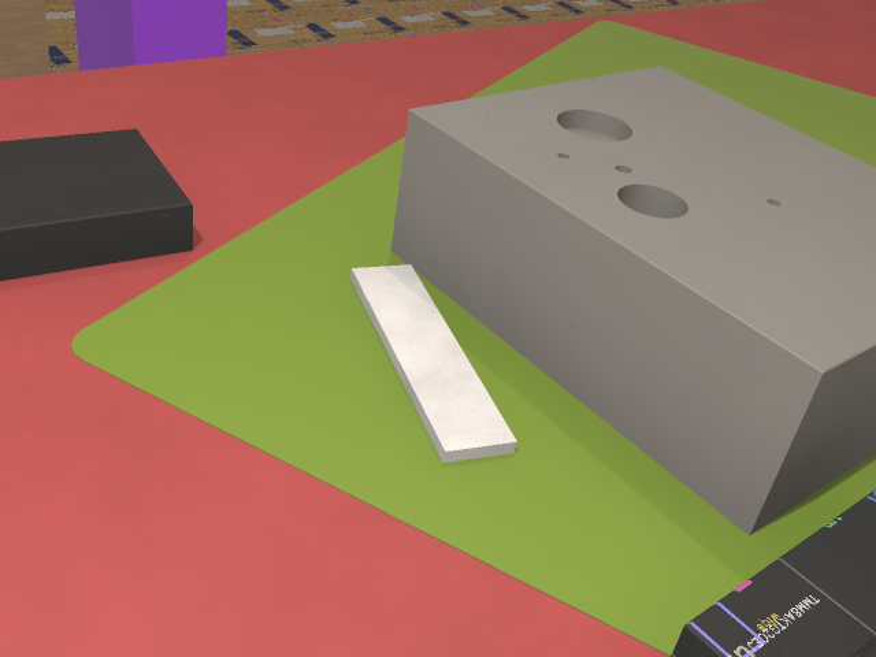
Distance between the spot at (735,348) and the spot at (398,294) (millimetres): 149 millimeters
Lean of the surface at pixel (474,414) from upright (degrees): 90 degrees
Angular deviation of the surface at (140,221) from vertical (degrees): 0 degrees
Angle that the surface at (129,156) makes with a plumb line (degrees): 90 degrees
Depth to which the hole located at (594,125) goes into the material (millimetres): 9 millimeters
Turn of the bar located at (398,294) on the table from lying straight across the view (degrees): 70 degrees
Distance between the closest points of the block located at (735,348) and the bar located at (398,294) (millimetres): 5 millimeters
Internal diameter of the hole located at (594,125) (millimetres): 33 millimeters
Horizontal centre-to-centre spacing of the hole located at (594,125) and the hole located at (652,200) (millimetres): 69 millimeters
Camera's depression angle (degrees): 34 degrees
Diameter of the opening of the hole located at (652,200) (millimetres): 27 millimeters
